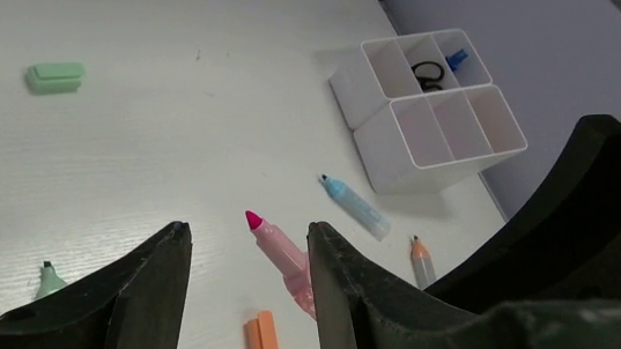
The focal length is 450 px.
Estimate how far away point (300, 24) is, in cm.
66.1
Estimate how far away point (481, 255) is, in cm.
18.8
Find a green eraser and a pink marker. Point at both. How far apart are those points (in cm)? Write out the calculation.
Green eraser: at (47, 78), depth: about 37.8 cm
Pink marker: at (287, 257), depth: about 17.5 cm
Difference in the image plane: about 22.4 cm
Depth difference = 37.8 - 17.5 = 20.3 cm
Total distance = sqrt(difference in the image plane^2 + depth difference^2) = sqrt(22.4^2 + 20.3^2) = 30.2 cm
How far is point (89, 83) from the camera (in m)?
0.416
